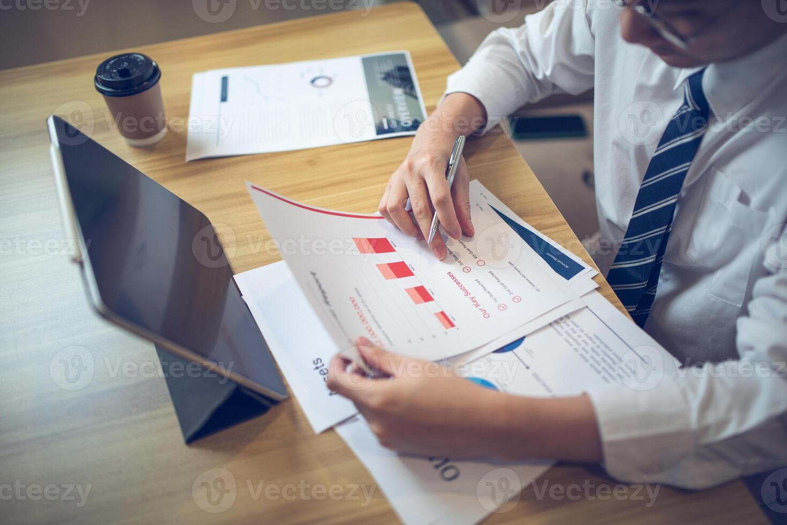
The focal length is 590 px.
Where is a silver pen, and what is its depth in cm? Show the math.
Location: (449, 179)
Endpoints: (429, 243), (462, 134)
Size in the image = sqrt((462 - 429)^2 + (243 - 134)^2) = 114 px
Actual size ≈ 12.2 cm
Distance = focal length * actual size / size in the image = 590 * 12.2 / 114 = 63.1 cm
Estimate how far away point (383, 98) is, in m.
0.78
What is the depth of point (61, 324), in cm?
55.9
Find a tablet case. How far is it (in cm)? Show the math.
Location: (209, 400)
Endpoints: (167, 384), (261, 414)
Size in the image = sqrt((261 - 167)^2 + (414 - 384)^2) = 99 px
Actual size ≈ 8.4 cm
Distance = focal length * actual size / size in the image = 590 * 8.4 / 99 = 50.1 cm
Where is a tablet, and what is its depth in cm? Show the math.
Location: (156, 262)
Endpoints: (47, 120), (274, 399)
Size in the image = sqrt((274 - 47)^2 + (399 - 120)^2) = 360 px
Actual size ≈ 29.5 cm
Distance = focal length * actual size / size in the image = 590 * 29.5 / 360 = 48.3 cm
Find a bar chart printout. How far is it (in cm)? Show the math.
Location: (411, 279)
Endpoints: (272, 237), (562, 313)
Size in the image = sqrt((562 - 272)^2 + (313 - 237)^2) = 300 px
Actual size ≈ 27.9 cm
Distance = focal length * actual size / size in the image = 590 * 27.9 / 300 = 54.9 cm
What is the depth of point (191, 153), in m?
0.71
